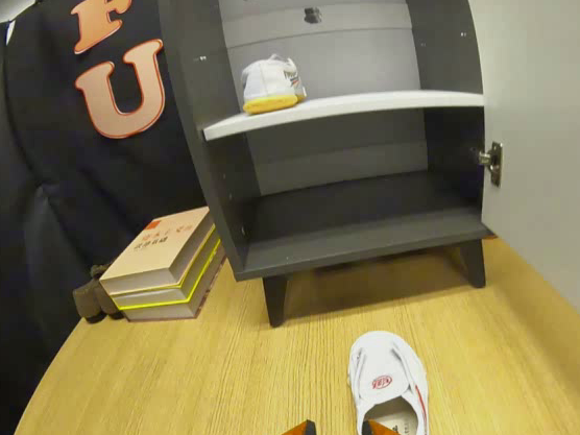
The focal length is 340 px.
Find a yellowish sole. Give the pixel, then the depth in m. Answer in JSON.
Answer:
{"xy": [272, 105], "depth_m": 0.381}

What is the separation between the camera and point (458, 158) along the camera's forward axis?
19.75 inches

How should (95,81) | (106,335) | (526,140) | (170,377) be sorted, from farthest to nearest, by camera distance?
(95,81) > (106,335) > (170,377) > (526,140)

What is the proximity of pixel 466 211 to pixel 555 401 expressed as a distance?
338mm

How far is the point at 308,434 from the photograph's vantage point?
4.51 inches

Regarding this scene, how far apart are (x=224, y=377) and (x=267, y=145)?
0.490 m

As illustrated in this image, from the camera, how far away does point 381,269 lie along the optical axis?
567 millimetres

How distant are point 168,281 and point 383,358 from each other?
1.278 feet

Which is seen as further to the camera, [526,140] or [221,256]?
[221,256]

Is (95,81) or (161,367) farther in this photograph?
(95,81)

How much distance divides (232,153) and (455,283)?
41.8 cm

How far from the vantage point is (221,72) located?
0.524 metres

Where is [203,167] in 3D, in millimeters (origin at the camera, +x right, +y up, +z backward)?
(-99, 69, -385)

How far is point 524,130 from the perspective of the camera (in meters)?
0.287

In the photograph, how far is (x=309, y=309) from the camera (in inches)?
20.40

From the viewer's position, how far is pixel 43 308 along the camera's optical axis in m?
0.880

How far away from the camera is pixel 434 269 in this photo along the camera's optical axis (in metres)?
0.533

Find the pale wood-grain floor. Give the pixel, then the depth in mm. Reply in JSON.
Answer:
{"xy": [180, 386], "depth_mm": 414}

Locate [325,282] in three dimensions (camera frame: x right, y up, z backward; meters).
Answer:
(0.062, -0.128, -0.579)
